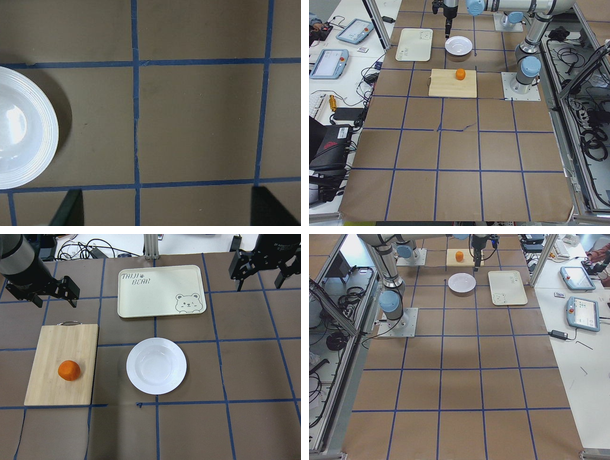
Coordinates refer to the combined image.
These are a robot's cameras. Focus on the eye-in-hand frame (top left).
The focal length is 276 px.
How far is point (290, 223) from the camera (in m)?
0.111
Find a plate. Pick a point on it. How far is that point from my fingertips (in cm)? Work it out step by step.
Where the fingertips would meet: at (164, 193), depth ~ 16.0 cm
Plate: at (42, 130), depth ~ 48.0 cm
Ahead = object depth - fingertip depth = 48.0 - 16.0 = 32.0 cm
Right of the fingertips ~ -19.0 cm
Down from the fingertips ~ 0.6 cm
Total distance = sqrt(ahead**2 + right**2 + down**2) = sqrt(32.0**2 + (-19.0)**2 + 0.6**2) = 37.2 cm
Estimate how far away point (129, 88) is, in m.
0.498
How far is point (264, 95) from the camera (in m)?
0.513
